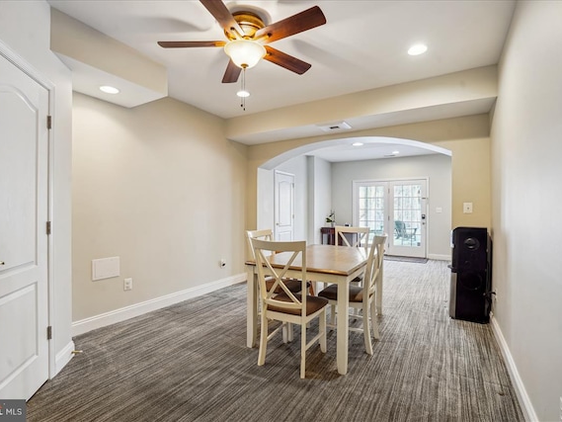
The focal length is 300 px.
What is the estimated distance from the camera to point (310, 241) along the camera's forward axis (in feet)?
25.1

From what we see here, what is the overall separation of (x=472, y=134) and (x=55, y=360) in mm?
4583

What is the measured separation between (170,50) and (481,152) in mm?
3490

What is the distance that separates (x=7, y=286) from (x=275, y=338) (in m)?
2.06

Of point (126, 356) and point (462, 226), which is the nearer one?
point (126, 356)

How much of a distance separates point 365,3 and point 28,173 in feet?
8.36

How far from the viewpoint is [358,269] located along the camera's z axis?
251 cm

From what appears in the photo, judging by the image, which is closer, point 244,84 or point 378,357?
point 378,357

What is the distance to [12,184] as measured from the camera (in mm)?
1753

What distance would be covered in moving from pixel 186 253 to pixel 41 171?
2.25m

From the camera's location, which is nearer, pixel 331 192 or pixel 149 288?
pixel 149 288

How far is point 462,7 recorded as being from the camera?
222 centimetres

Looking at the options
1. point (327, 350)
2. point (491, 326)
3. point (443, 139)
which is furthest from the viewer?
point (443, 139)

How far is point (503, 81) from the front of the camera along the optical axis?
2.71 m

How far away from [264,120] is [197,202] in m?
1.54

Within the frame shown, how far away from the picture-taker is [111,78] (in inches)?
104

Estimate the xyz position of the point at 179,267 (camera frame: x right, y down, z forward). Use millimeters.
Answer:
(-1347, 744, 3979)

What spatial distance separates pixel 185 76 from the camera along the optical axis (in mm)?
3297

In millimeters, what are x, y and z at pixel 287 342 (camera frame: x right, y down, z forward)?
(60, 1191, 2754)

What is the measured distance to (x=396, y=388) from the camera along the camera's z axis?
6.80 ft

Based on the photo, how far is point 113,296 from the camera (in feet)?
10.6

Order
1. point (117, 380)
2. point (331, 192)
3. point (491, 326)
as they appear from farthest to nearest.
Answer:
point (331, 192) > point (491, 326) > point (117, 380)

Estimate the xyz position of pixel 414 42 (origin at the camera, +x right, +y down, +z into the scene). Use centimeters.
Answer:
(116, -146, 267)
